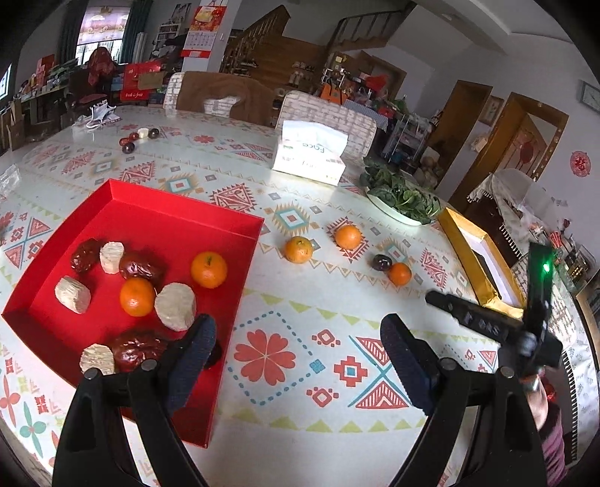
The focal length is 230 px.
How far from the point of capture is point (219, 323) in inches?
7.56

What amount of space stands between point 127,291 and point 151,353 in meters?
0.058

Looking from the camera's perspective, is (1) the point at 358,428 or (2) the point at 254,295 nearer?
(1) the point at 358,428

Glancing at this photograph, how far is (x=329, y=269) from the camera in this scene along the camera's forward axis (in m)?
0.287

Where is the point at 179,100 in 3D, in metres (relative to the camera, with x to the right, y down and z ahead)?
(-0.484, -0.616, 0.686)

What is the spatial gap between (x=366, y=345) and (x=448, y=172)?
131.15 inches

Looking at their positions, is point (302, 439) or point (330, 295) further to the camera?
point (330, 295)

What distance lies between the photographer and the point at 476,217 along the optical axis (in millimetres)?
1456

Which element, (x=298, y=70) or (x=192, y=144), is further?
(x=298, y=70)

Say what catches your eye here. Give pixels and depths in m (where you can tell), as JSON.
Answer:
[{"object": "dark fruit", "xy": [381, 262], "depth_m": 0.304}, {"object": "red tray", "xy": [157, 217], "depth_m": 0.249}, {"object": "gold-edged box", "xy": [476, 258]}, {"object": "tissue box", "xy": [309, 153], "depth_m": 0.405}, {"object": "table", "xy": [275, 299], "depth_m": 0.233}]

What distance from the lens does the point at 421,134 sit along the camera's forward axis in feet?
10.222

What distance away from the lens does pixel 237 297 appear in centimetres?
21.7

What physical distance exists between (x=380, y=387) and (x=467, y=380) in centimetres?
16.9

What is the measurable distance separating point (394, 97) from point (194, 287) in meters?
4.940

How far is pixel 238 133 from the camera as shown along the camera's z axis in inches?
20.74

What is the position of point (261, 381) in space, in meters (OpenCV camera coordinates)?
(-0.031, 0.108, 0.170)

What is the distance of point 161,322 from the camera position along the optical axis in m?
0.169

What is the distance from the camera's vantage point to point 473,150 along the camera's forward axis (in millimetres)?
2060
